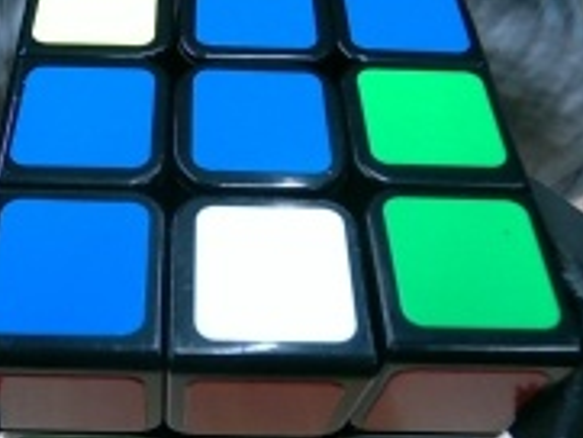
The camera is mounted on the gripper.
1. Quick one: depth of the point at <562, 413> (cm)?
I'd say 8.3 centimeters.
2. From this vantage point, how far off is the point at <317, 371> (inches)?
I'd estimate 2.8 inches.
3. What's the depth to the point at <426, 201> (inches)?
The point at <426, 201> sits about 3.3 inches away.
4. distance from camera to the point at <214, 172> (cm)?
That's 8.1 centimeters.
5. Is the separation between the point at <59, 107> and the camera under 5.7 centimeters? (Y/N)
N
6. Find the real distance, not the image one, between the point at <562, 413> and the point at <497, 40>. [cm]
6.7 centimeters
